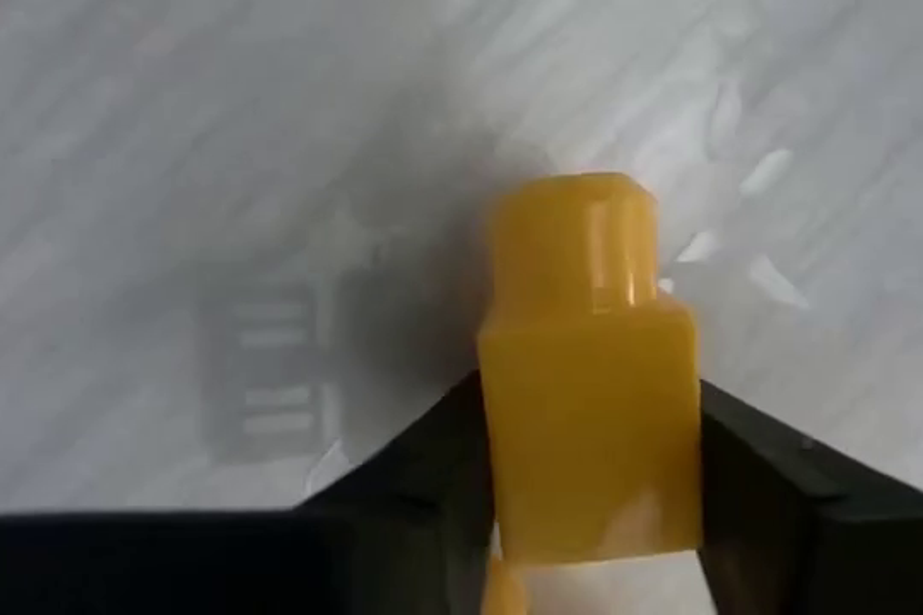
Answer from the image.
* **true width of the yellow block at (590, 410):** 0.032m
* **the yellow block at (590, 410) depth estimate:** 0.081m
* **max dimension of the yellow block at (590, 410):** 0.058m
